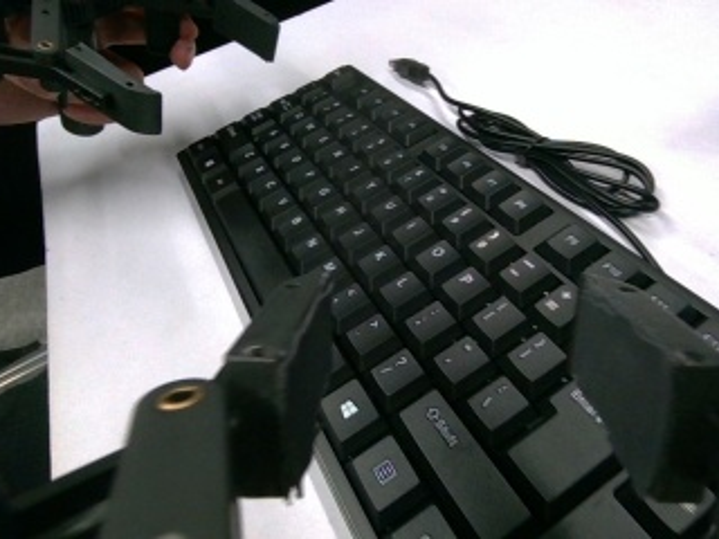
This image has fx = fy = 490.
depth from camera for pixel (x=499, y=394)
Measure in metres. 0.143 m
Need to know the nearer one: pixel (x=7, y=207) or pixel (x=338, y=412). pixel (x=338, y=412)
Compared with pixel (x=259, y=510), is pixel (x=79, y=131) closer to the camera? no
